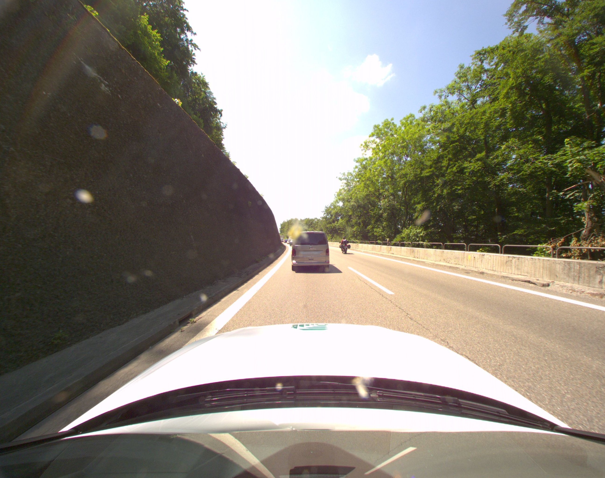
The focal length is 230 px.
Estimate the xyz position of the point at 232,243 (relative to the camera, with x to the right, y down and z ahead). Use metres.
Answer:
(-3.41, 0.24, 10.35)

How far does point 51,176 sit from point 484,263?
13781mm

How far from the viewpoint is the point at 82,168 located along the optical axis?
12.7 ft

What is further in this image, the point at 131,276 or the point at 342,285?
the point at 342,285

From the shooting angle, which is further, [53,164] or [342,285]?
[342,285]

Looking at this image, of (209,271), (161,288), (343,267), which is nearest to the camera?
(161,288)

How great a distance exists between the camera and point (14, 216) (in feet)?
9.14

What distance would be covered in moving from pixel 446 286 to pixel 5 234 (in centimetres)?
936

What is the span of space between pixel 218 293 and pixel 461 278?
28.3 feet

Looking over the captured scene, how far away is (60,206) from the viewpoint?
11.0ft

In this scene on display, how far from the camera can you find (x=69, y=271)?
3186 mm

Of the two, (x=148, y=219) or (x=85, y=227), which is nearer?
(x=85, y=227)

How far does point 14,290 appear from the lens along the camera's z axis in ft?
8.40

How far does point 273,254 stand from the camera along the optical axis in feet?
69.9

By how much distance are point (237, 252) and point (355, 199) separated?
3594cm

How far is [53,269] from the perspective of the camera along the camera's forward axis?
3.03m

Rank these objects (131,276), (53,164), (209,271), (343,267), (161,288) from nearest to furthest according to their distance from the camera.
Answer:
(53,164) < (131,276) < (161,288) < (209,271) < (343,267)

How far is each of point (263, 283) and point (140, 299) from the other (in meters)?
4.17

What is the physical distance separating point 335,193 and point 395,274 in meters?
47.9

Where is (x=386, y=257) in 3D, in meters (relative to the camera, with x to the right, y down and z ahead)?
(6.48, 1.59, 18.32)

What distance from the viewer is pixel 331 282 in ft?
26.3

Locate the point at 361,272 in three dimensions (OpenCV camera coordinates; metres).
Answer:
(2.53, 1.59, 10.36)

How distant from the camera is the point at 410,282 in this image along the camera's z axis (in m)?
7.89
